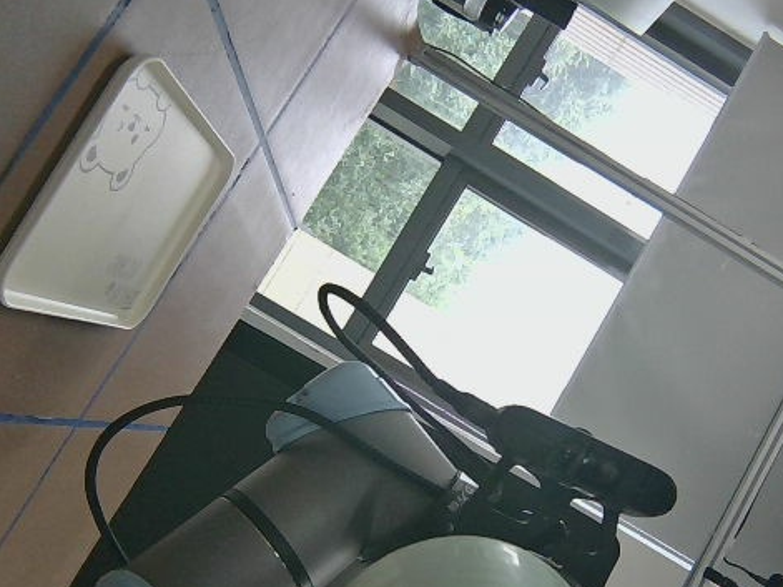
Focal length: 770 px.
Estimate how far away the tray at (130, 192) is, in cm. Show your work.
Real size ≈ 22.4 cm
Opposite edges: (55, 314), (190, 98)
Size in the image = sqrt((190 - 55)^2 + (314 - 98)^2) = 255 px
Depth = focal length * real size / size in the image = 770 * 22.4 / 255 = 67.6 cm
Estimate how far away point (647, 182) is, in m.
1.37
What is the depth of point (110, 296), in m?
0.78
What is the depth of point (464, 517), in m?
0.39
